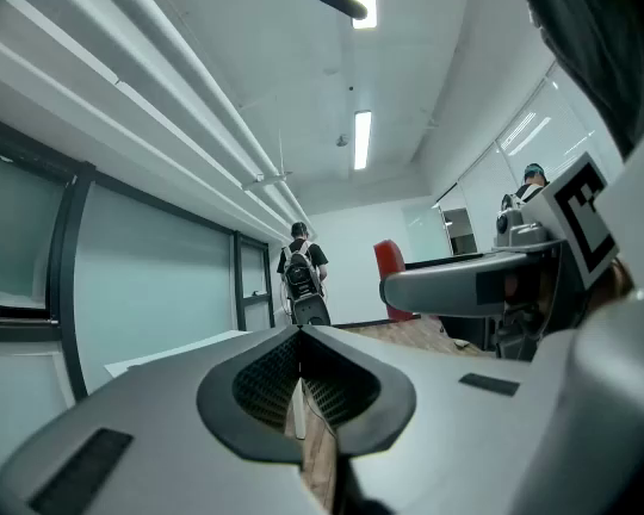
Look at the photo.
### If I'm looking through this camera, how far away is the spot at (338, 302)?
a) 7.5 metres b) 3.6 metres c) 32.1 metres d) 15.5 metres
b)

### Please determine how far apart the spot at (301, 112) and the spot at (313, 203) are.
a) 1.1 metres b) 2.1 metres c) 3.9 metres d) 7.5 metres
b)

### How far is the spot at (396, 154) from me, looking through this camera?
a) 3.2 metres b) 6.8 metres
a)

